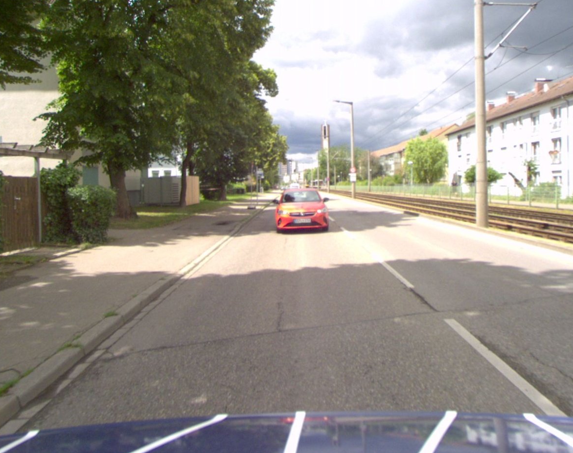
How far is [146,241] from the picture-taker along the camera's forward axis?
13.2m

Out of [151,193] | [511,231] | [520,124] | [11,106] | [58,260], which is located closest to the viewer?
[58,260]

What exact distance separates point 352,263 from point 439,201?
92.2 feet

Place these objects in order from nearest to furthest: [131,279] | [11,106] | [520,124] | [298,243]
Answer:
[131,279]
[298,243]
[11,106]
[520,124]

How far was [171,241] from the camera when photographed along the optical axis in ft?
44.5

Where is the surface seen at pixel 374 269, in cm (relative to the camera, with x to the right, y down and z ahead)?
(172, 82, 868)

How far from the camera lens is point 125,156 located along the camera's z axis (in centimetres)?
1627

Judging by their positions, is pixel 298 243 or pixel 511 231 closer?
pixel 298 243

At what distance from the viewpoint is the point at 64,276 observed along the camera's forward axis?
27.5 feet

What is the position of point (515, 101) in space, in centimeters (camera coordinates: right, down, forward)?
(2826, -1549, 5276)

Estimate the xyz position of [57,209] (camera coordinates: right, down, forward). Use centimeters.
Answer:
(-578, -49, 1153)

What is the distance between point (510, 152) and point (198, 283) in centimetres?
4553

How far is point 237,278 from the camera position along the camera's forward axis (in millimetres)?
8348

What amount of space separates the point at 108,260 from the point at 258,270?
3618 mm

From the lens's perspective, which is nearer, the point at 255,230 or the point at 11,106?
the point at 255,230

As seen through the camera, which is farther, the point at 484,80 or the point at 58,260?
the point at 484,80

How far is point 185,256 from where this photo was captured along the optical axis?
432 inches

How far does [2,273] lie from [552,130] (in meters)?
41.1

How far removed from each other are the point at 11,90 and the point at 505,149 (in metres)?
44.6

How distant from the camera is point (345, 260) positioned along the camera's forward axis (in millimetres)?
9985

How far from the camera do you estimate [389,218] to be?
20.2 m

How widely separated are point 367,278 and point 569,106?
116 ft

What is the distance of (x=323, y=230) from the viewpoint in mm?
15281
